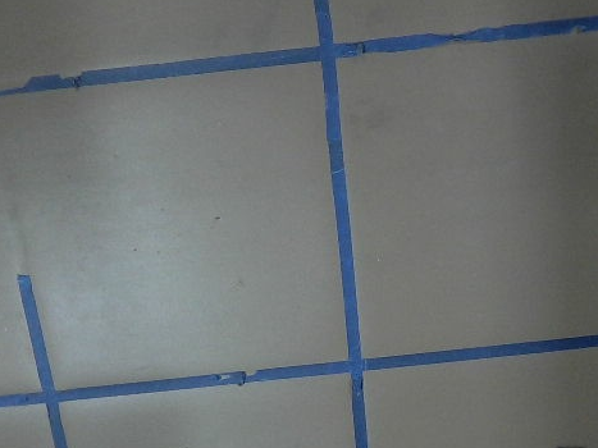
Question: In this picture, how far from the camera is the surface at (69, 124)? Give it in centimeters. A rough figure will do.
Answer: about 44cm

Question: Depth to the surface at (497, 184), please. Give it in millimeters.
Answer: about 442mm

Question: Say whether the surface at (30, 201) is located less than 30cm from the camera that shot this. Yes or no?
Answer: no

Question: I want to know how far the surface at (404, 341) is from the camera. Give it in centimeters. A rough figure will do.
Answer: about 47cm

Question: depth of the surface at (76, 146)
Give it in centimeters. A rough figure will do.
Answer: about 45cm

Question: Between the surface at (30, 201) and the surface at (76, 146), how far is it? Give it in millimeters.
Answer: about 55mm

